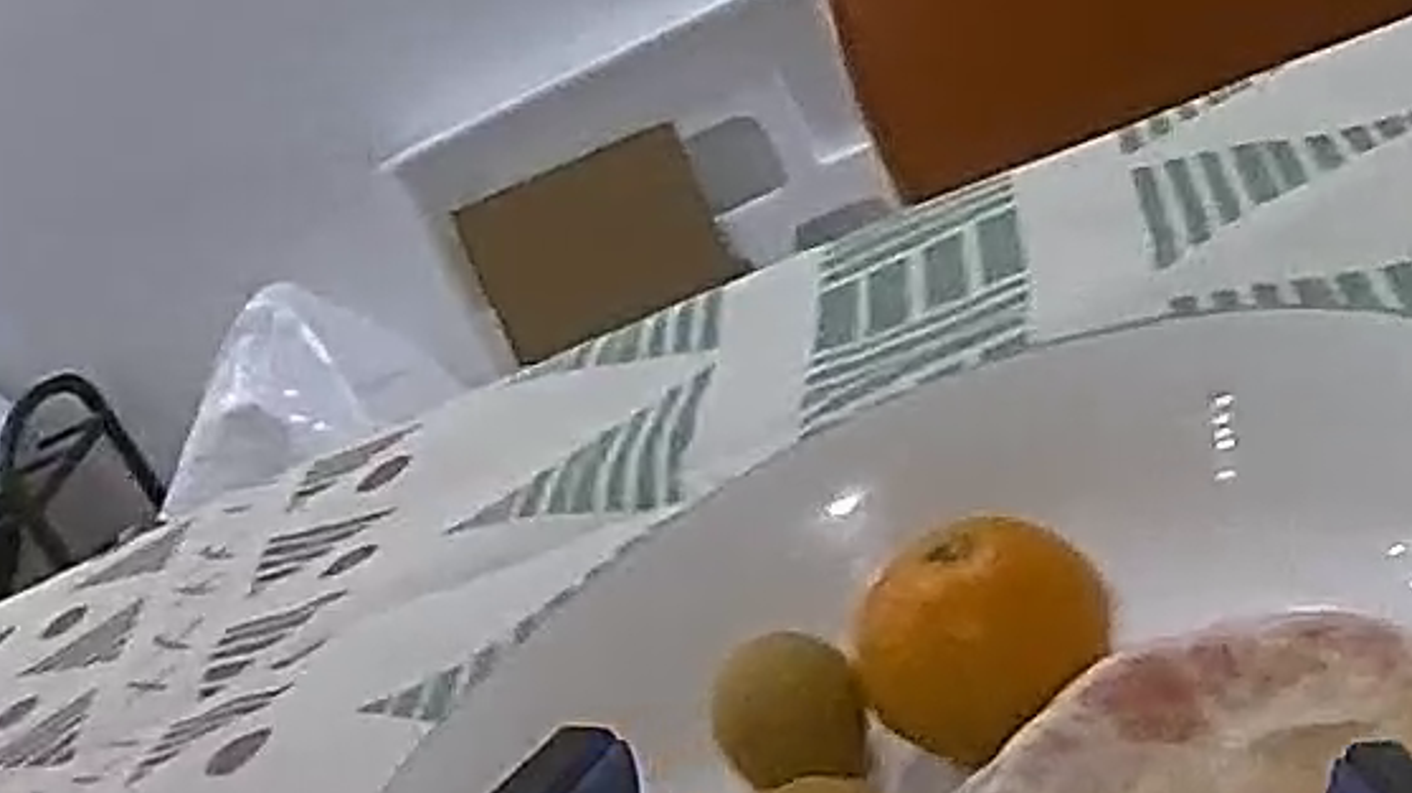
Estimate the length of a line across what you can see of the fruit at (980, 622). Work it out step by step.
Real size ~ 3.9 cm
Edges: (878, 718), (1067, 542)
Apparent size = sqrt((1067 - 878)**2 + (718 - 542)**2) = 258 px
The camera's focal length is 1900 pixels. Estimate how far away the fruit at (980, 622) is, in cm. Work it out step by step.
Distance = focal length * real size / apparent size = 1900 * 3.9 / 258 = 28.7 cm
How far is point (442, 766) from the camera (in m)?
0.291
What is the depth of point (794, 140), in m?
1.743
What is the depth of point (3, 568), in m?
1.852
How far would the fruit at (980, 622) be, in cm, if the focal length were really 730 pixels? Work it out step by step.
Distance = focal length * real size / apparent size = 730 * 3.9 / 258 = 11.0 cm
